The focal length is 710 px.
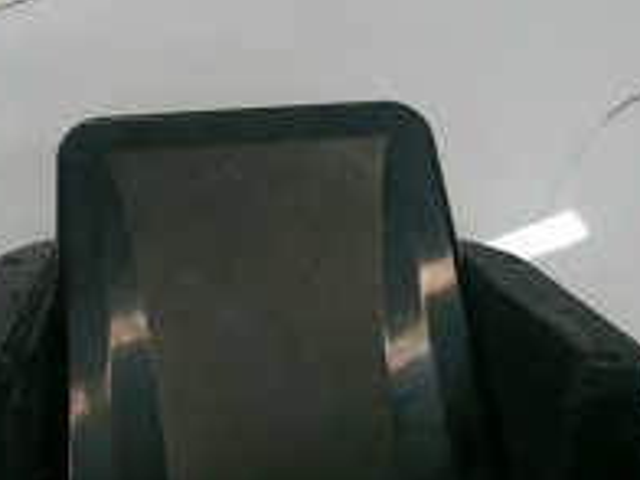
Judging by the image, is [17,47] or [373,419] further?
[17,47]

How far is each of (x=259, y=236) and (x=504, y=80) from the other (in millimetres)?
76

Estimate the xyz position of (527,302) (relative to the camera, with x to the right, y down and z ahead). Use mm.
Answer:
(21, 7, 81)

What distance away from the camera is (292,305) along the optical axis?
80mm

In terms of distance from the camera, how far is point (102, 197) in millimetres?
81

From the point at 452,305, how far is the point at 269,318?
0.02m

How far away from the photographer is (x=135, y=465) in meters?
0.07

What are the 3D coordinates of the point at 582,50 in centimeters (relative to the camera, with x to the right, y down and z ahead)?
(4.7, -3.5, 14.6)

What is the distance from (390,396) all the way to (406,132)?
3.3 centimetres

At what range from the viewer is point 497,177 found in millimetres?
134

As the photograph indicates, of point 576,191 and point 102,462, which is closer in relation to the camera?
point 102,462

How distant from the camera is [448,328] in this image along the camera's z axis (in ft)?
0.27

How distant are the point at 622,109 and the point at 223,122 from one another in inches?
3.36

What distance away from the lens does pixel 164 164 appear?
0.08 metres

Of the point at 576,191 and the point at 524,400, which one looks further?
the point at 576,191

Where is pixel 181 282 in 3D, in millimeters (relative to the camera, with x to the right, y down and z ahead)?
(-16, 5, 79)

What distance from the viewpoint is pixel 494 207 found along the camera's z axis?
13.1cm

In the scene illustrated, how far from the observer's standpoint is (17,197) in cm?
11.7

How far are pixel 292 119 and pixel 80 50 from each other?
0.06 metres

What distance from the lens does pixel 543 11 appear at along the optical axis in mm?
149
